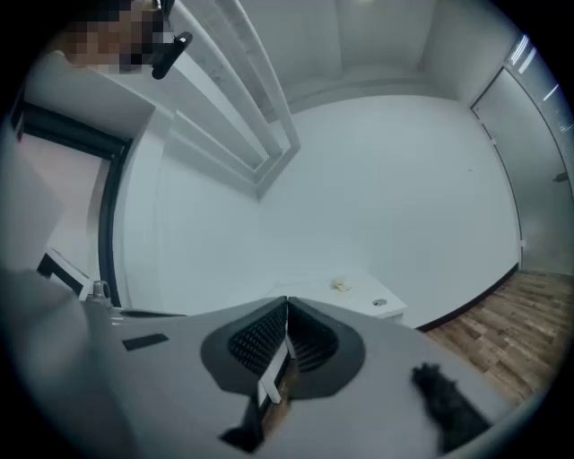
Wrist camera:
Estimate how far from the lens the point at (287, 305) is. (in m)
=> approximately 0.099 meters
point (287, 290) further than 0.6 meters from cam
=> yes
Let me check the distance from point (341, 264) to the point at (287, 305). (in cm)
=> approximately 102.0 centimeters
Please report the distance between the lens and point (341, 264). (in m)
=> approximately 1.004 meters
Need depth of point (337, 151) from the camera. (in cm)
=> approximately 108.1 centimeters
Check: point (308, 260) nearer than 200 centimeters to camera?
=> yes
